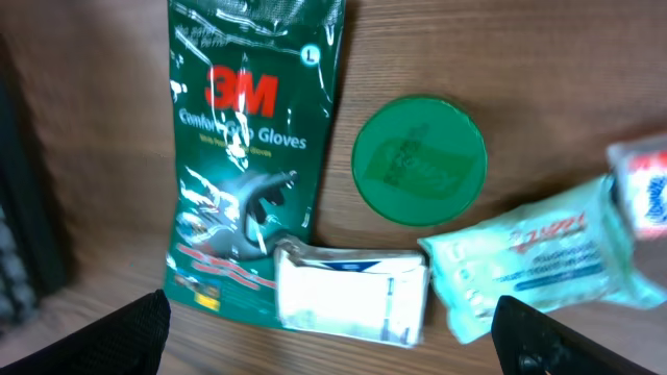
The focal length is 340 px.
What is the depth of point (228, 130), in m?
0.26
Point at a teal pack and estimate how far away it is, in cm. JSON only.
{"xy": [255, 48], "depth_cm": 24.6}
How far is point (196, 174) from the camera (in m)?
0.29
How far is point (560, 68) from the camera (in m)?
0.21
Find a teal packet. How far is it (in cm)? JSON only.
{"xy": [545, 254], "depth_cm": 20.9}
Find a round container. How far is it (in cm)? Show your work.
Location: (420, 151)
Opposite edges: (351, 161), (487, 161)
Apparent size = 487 - 351 = 136 px
True size ≈ 6.4 cm
Distance = focal length · true size / apparent size = 340 · 6.4 / 136 = 16.0 cm
